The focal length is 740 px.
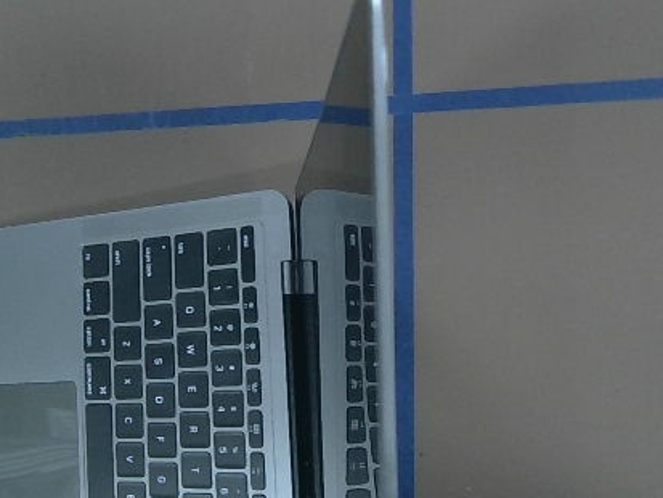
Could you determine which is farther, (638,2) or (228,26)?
(228,26)

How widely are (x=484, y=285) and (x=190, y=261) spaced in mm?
153

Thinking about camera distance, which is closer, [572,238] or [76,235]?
[572,238]

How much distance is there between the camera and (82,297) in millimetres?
405

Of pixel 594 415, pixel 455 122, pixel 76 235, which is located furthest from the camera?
pixel 76 235

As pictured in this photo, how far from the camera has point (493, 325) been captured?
1.199ft

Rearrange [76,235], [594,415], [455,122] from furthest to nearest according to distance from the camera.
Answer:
[76,235] > [455,122] > [594,415]

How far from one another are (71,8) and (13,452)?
0.250 metres

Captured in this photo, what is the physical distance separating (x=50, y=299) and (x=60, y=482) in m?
0.099

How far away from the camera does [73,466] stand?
1.293ft

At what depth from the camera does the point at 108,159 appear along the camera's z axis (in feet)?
1.369

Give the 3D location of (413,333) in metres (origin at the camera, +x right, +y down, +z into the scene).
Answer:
(0.041, 0.042, 0.373)

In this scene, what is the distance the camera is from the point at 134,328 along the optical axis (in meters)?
0.396

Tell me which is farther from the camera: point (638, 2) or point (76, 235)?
point (76, 235)

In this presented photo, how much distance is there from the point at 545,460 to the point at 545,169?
5.57 inches

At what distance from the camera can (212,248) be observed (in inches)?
15.46

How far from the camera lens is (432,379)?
36.8cm

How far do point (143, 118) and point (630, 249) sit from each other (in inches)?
10.37

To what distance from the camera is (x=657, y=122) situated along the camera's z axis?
14.21 inches

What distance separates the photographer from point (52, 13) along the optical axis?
0.434 meters

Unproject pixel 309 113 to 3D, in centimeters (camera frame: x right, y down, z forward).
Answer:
(-1.2, -7.1, 39.7)

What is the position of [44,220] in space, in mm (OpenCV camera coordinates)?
(-161, -16, 421)

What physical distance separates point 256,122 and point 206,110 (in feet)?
0.096
